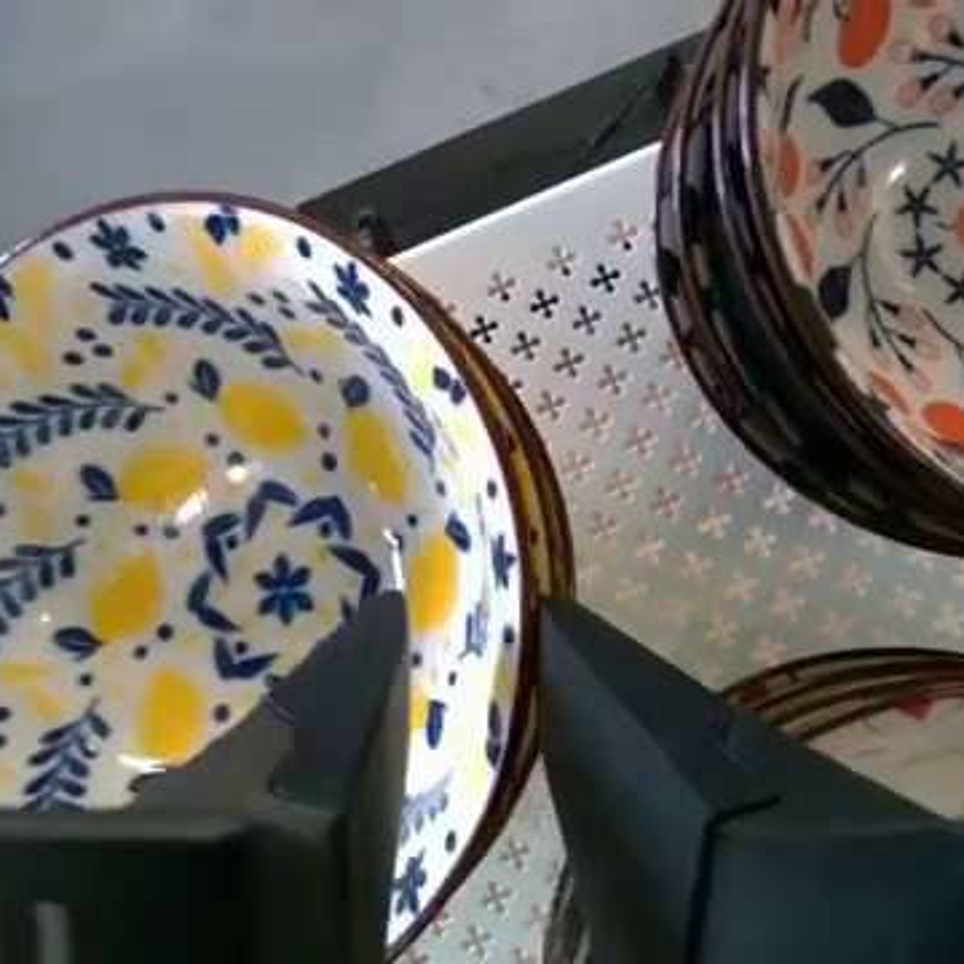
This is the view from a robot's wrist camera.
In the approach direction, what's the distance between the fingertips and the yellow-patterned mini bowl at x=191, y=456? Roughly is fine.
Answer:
7cm in the pointing direction.
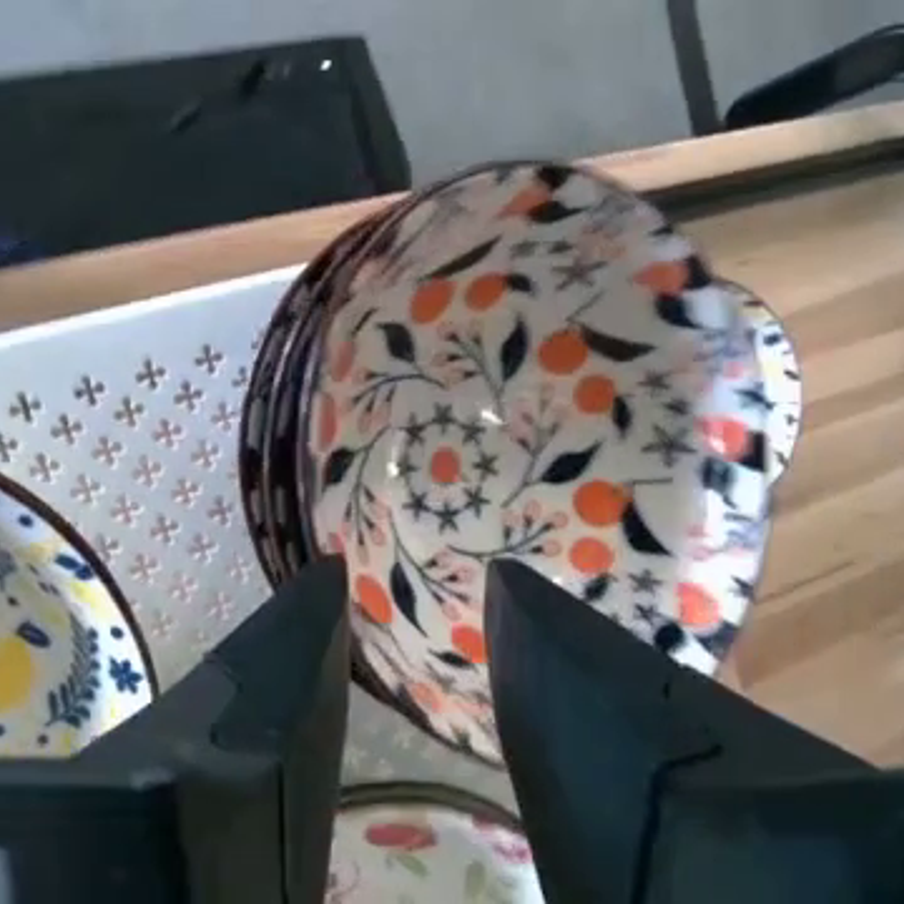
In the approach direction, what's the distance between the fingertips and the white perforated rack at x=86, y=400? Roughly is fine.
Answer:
10cm in the pointing direction.
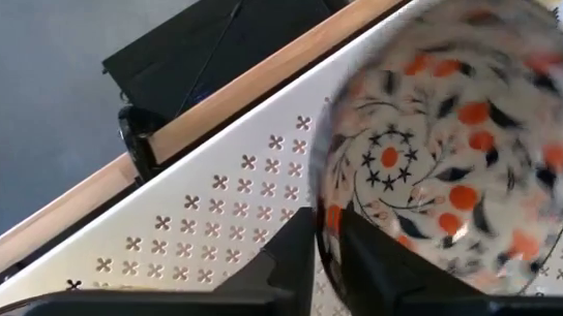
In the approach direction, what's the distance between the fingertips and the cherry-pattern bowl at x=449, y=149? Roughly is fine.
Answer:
2cm in the pointing direction.
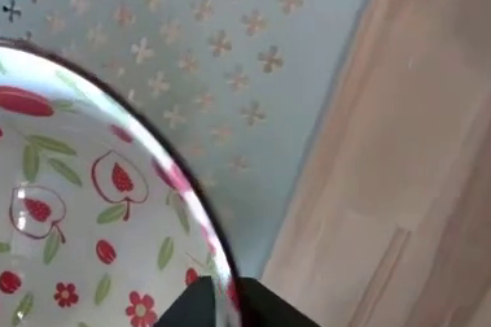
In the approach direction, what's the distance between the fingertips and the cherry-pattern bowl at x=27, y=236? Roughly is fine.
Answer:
4cm in the pointing direction.
